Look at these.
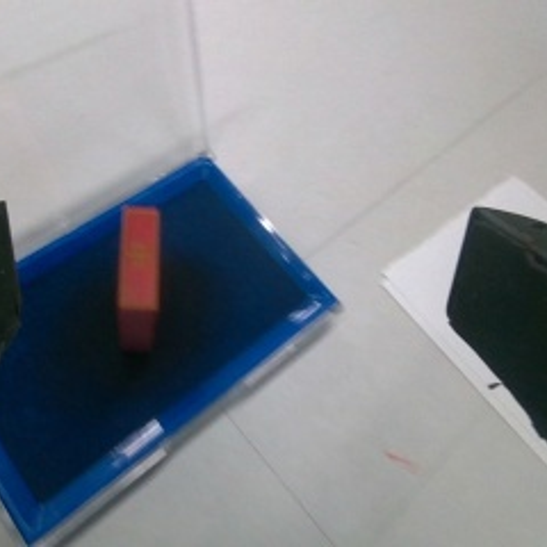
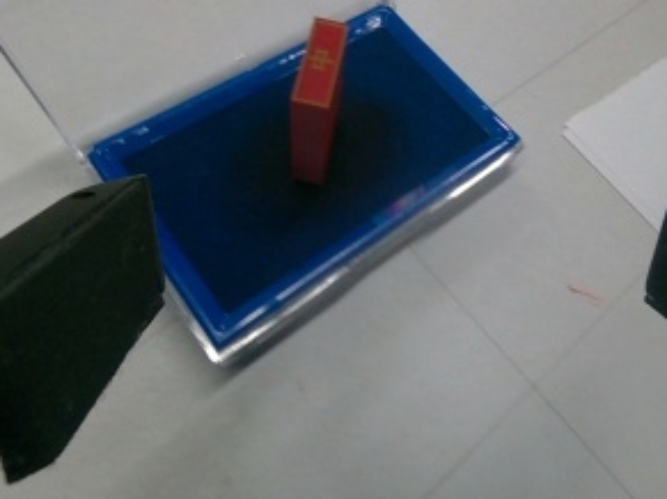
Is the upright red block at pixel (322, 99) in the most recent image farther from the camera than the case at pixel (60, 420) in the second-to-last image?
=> Nope
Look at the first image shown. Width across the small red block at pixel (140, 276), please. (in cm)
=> 1.3 cm
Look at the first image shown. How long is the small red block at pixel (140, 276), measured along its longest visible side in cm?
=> 4.9 cm
